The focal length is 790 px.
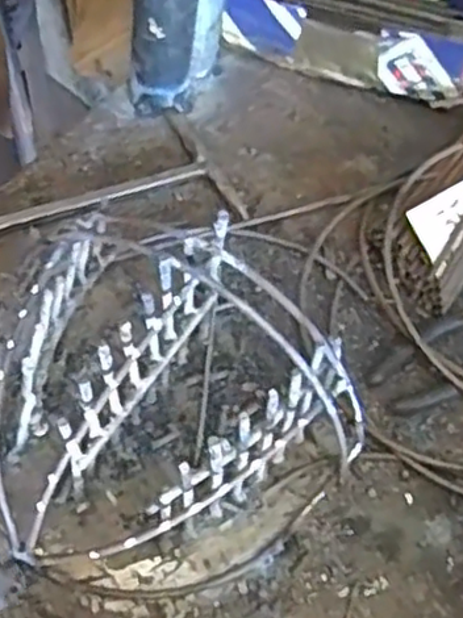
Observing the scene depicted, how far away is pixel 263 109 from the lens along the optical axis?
0.68 meters

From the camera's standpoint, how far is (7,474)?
18.86 inches

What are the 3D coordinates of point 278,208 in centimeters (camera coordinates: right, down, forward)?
(3.7, -8.0, 61.9)

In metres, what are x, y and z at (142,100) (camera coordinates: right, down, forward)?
(-0.075, -0.176, 0.657)

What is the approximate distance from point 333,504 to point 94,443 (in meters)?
0.16

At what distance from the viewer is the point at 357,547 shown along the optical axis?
1.604ft

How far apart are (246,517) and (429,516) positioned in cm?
11.7

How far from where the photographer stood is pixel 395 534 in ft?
1.63

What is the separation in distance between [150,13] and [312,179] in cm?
18.5

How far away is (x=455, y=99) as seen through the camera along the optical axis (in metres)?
0.68

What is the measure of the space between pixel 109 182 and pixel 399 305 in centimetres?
24.0

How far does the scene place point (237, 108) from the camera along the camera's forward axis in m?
0.68

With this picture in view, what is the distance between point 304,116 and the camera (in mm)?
682

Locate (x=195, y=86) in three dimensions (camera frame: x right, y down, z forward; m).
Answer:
(-0.032, -0.195, 0.681)

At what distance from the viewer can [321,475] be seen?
0.51 metres

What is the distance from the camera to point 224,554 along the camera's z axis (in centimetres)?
47.5
